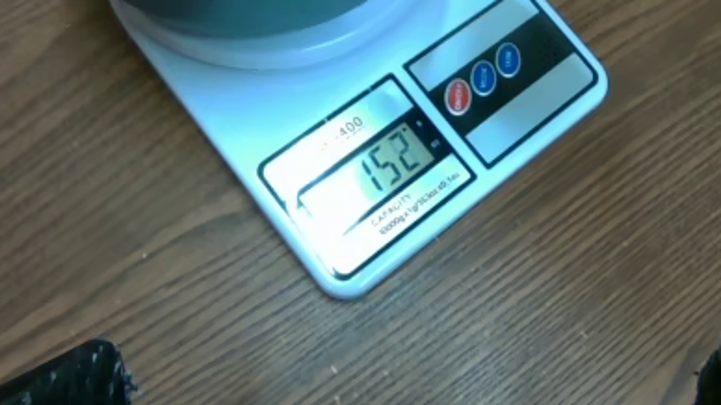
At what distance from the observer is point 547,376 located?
22.9cm

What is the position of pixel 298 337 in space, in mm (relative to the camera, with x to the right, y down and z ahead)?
(-23, 51, 237)

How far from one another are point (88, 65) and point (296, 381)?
16.4 cm

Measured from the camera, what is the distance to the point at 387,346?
23.5 centimetres

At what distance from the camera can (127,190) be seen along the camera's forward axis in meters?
0.257

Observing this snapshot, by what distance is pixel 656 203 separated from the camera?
0.248 metres

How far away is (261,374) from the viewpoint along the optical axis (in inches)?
9.20

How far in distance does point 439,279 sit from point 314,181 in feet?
0.206

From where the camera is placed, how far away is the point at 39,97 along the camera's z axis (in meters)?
0.271

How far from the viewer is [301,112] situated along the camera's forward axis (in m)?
0.241

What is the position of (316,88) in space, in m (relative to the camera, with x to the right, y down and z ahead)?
(-0.017, -0.046, 0.244)

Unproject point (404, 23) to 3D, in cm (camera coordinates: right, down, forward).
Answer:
(1.9, -7.6, 25.1)

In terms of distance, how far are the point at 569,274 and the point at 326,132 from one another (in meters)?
0.113

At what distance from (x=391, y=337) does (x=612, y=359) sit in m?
0.087

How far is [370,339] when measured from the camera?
0.774ft

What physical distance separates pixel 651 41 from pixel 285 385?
22.3 cm

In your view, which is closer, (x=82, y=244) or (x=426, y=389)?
(x=426, y=389)

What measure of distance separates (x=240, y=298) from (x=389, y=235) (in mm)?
63

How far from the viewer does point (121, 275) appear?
24.6cm
